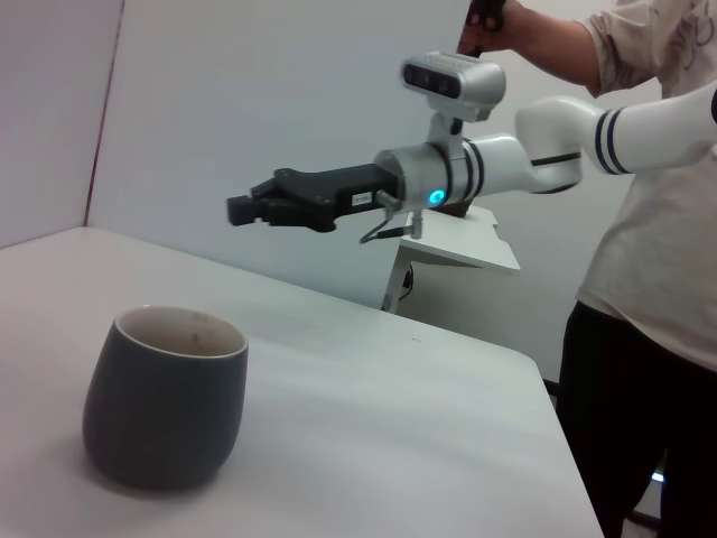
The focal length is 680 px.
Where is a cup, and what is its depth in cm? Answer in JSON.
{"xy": [166, 397], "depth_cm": 38.0}
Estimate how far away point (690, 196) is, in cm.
79.7
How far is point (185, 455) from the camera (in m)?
0.395
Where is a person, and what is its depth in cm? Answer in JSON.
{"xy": [650, 281], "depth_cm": 84.8}
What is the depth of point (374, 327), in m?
0.786
